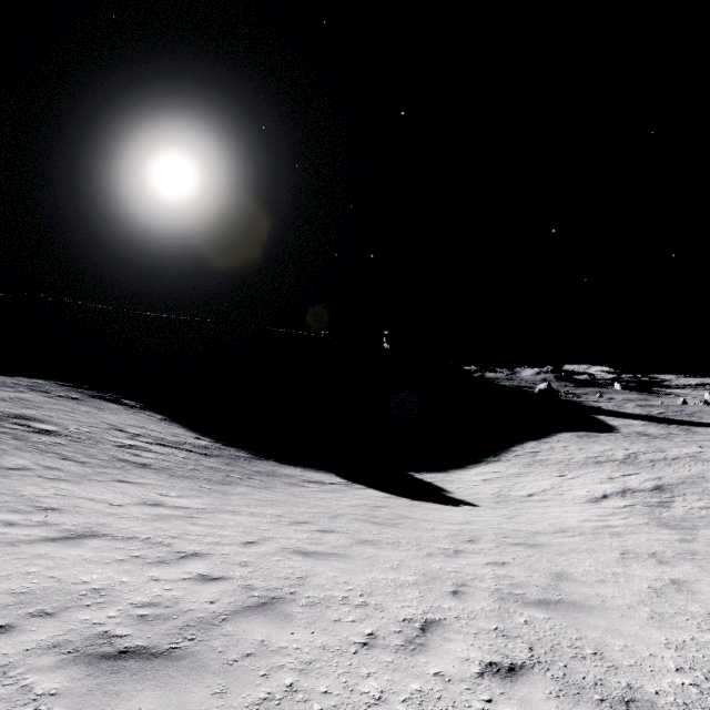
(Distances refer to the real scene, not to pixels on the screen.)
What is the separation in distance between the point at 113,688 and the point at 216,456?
18152 mm

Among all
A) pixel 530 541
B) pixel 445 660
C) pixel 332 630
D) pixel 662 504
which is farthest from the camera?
pixel 662 504

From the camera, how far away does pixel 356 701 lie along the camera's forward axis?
126 inches

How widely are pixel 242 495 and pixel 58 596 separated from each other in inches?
350

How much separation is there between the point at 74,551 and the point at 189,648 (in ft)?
11.3

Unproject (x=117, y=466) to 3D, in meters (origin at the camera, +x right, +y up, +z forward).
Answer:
(-8.99, -4.21, 13.41)

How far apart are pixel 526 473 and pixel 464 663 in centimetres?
2307

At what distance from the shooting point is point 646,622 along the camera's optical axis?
206 inches

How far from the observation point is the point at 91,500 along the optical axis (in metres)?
8.88

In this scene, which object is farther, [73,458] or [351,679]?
[73,458]

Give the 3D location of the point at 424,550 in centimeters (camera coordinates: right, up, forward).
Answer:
(163, -460, 834)

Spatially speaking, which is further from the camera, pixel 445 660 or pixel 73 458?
pixel 73 458

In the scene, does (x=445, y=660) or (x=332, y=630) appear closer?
(x=445, y=660)

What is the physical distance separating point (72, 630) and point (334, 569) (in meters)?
3.86

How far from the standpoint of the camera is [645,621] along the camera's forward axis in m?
5.27

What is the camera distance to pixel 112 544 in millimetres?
6293

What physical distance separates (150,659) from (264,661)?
1102 millimetres

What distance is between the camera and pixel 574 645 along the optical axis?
177 inches

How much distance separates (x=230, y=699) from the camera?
10.2 ft

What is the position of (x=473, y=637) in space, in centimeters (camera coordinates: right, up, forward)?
(150, -357, 449)

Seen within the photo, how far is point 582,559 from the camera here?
831 cm

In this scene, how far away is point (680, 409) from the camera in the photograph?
56.0 metres

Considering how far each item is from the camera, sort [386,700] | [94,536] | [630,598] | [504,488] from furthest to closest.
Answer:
[504,488] → [94,536] → [630,598] → [386,700]
